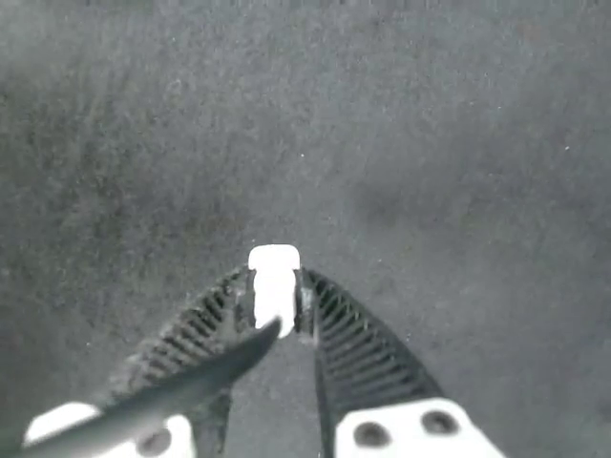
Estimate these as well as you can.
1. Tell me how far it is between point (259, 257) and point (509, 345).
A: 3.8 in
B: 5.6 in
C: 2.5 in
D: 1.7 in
B
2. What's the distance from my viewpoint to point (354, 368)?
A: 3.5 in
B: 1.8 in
A
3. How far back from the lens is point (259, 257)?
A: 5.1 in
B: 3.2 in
A
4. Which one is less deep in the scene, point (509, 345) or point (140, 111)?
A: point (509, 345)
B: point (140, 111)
B
